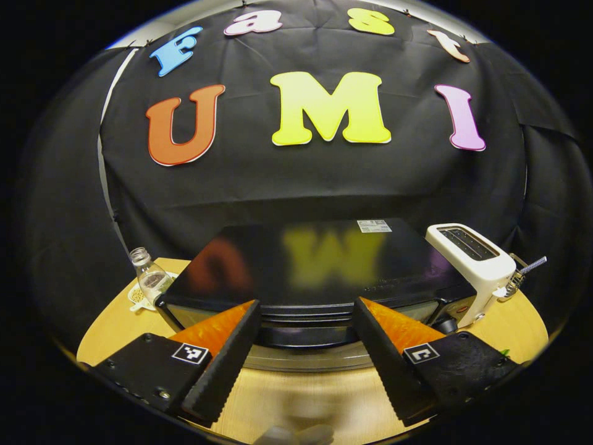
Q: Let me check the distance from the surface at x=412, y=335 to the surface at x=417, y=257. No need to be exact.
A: around 0.13 m
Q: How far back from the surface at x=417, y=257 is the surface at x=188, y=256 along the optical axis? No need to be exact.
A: around 0.45 m
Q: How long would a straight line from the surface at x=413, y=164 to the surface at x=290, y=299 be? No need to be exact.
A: around 0.55 m
